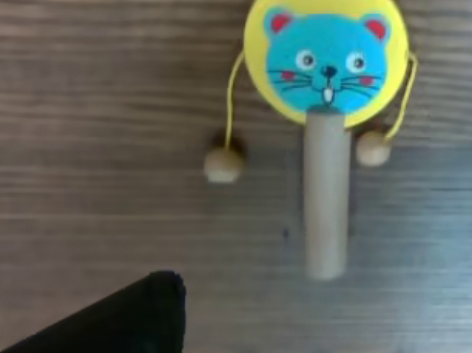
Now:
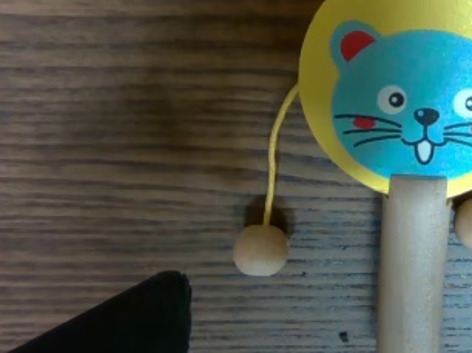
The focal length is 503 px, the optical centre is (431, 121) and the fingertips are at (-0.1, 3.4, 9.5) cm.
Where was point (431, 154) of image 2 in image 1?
[332, 98]
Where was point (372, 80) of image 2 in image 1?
[291, 47]
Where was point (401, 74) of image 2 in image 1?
[311, 43]
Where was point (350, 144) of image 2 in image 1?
[279, 90]
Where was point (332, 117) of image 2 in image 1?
[266, 72]
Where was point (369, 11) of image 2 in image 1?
[289, 0]
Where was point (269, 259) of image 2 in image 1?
[227, 169]
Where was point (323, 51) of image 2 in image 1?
[259, 27]
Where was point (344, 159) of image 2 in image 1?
[275, 101]
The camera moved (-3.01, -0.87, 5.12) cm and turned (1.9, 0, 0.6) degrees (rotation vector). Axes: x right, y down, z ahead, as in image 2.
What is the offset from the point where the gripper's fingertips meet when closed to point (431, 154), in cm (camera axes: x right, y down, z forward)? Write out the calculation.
In image 1: (332, 98)
Lens distortion: small
With the camera's turn undone = (332, 98) rotated by (-1.9, 0, -0.6) degrees = (332, 116)
Parallax in x = 332 − 431 = -99 px
Pixels from centre = 332 − 431 = -99 px
Depth = (focal length × move right − pixels from centre × move ahead) ÷ parallax = (503 × (-3.01) − (-99) × 5.12) ÷ (-99) = (-1514.03 − (-506.88)) ÷ (-99) = -1007.15 ÷ (-99) = 10.2 cm
Right of the camera = (x − centre x) × depth ÷ focal length = (431 − 431) × 10.2 ÷ 503 = 0.0 cm
Down from the camera = (y − centre y) × depth ÷ focal length = (154 − 121) × 10.2 ÷ 503 = 0.7 cm
Offset = (right, down, depth) − fingertips = (0.0, 0.7, 10.2) − (-0.1, 3.4, 9.5) = (0.1, -2.7, 0.7) cm
Would closing now pinch that exact spot? no
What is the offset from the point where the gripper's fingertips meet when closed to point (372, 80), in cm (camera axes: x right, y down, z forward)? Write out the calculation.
In image 1: (291, 47)
Lens distortion: small
With the camera's turn undone = (291, 47) rotated by (-1.9, 0, -0.6) degrees = (291, 65)
Parallax in x = 291 − 372 = -81 px
Pixels from centre = 291 − 431 = -140 px
Depth = (focal length × move right − pixels from centre × move ahead) ÷ parallax = (503 × (-3.01) − (-140) × 5.12) ÷ (-81) = (-1514.03 − (-716.8)) ÷ (-81) = -797.23 ÷ (-81) = 9.8 cm
Right of the camera = (x − centre x) × depth ÷ focal length = (372 − 431) × 9.8 ÷ 503 = -1.1 cm
Down from the camera = (y − centre y) × depth ÷ focal length = (80 − 121) × 9.8 ÷ 503 = -0.8 cm
Offset = (right, down, depth) − fingertips = (-1.1, -0.8, 9.8) − (-0.1, 3.4, 9.5) = (-1.0, -4.2, 0.3) cm
Would closing now pinch that exact spot? no
